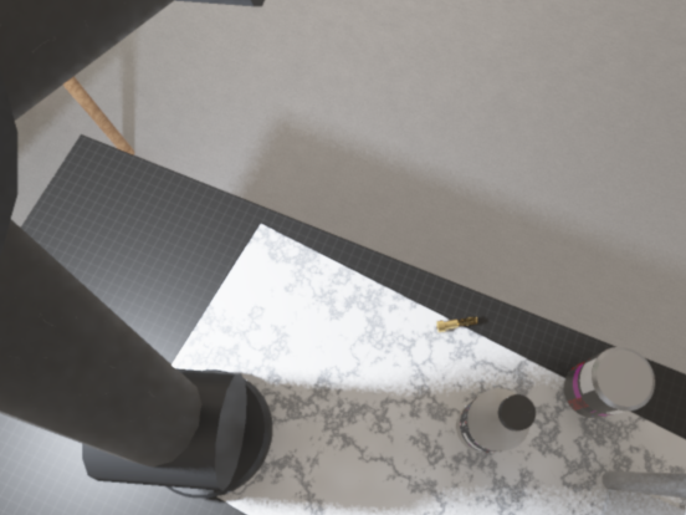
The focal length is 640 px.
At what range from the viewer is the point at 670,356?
1.393 m

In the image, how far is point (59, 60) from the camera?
0.953ft

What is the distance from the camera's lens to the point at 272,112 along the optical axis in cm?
164.8

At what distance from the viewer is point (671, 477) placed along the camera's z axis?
55.2 cm

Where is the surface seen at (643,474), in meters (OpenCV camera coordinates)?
(0.299, 0.216, 0.618)

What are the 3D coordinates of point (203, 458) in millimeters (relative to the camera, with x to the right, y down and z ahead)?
(-120, 174, 575)

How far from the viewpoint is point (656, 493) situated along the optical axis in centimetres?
58.6

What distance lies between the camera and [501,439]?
23.51 inches

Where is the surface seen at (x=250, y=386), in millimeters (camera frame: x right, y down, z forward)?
(-106, 149, 760)

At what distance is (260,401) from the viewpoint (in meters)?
0.753

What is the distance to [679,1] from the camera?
5.500 feet

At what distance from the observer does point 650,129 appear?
5.135ft
